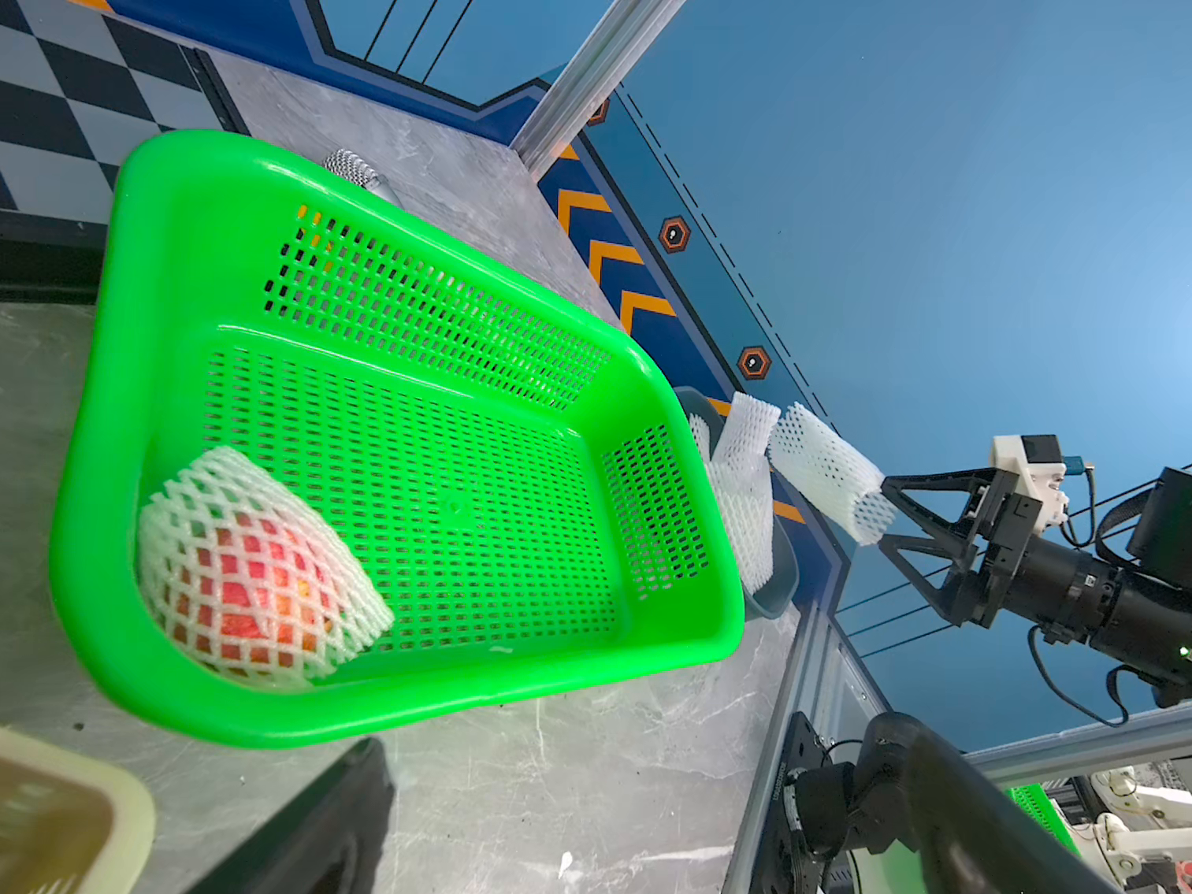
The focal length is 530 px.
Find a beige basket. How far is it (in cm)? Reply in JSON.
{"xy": [30, 821], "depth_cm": 15.1}
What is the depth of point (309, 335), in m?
0.33
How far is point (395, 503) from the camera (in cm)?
33.0
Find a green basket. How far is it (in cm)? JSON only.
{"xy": [308, 332], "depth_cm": 33.0}
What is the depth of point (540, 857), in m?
0.30
